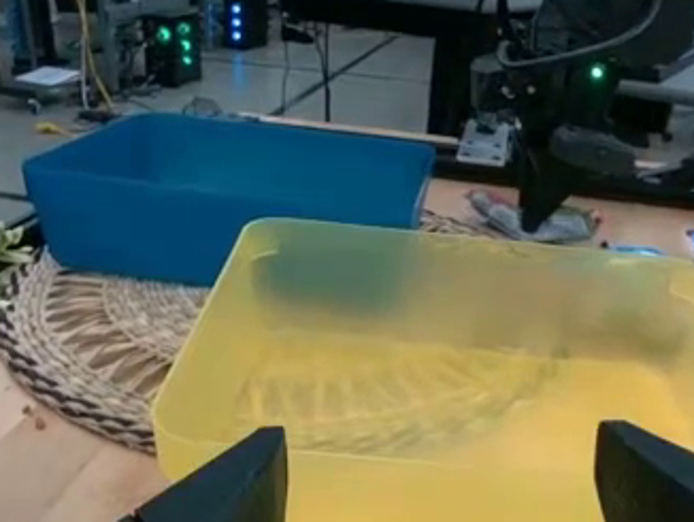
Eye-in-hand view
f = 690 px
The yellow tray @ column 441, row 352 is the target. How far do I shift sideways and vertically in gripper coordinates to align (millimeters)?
29 millimeters right and 102 millimeters down
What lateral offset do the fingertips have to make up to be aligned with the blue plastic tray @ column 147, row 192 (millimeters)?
151 millimeters left
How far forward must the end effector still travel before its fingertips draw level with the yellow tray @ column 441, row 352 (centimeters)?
28.6 centimeters
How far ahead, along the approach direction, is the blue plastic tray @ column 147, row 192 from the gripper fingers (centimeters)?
32.9 centimeters
